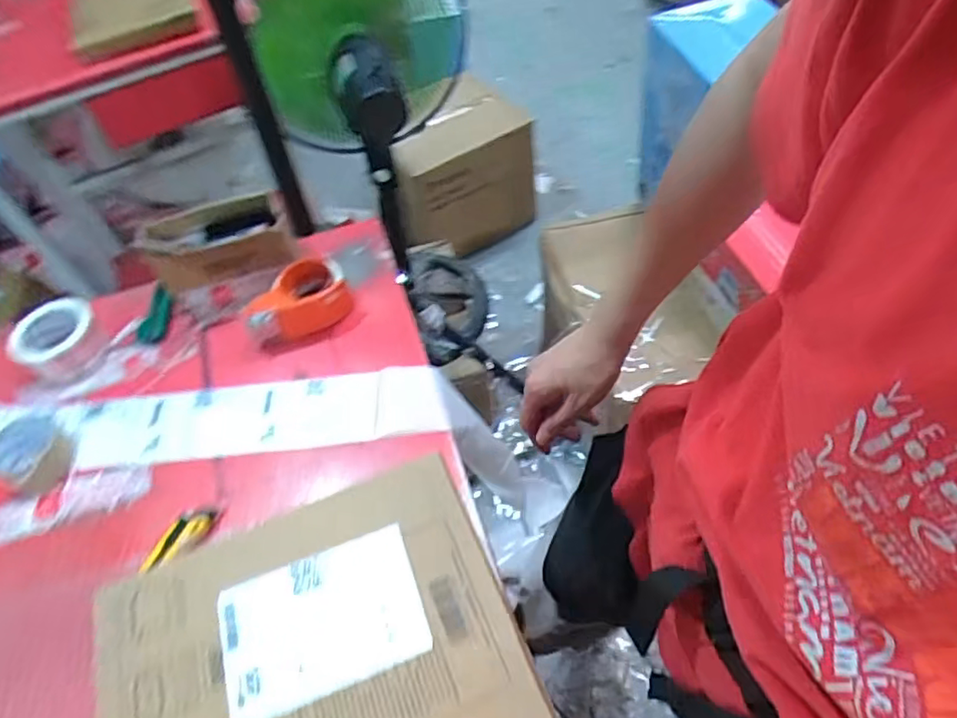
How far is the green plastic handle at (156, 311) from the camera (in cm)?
87.0
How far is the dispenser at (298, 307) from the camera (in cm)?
85.0
